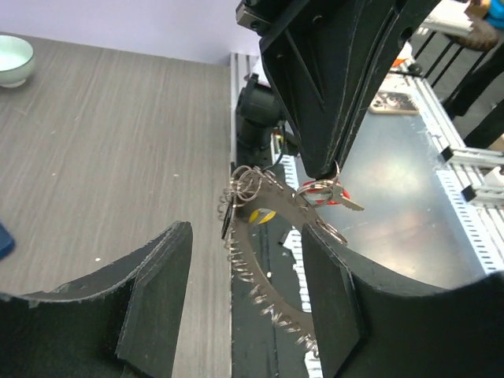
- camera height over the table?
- The camera is at 43.9 cm.
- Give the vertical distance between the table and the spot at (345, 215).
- It's 0.0 cm up.
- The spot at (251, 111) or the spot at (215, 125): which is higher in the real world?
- The spot at (251, 111) is higher.
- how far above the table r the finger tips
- The tips are 30.9 cm up.
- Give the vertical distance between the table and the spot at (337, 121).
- Its height is 34.6 cm.
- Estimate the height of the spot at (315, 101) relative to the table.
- It's 34.4 cm up.
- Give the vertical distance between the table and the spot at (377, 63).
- It's 36.9 cm up.
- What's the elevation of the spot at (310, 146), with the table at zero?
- It's 32.6 cm up.
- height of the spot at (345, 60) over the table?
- Its height is 37.0 cm.
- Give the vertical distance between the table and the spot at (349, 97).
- It's 35.6 cm up.
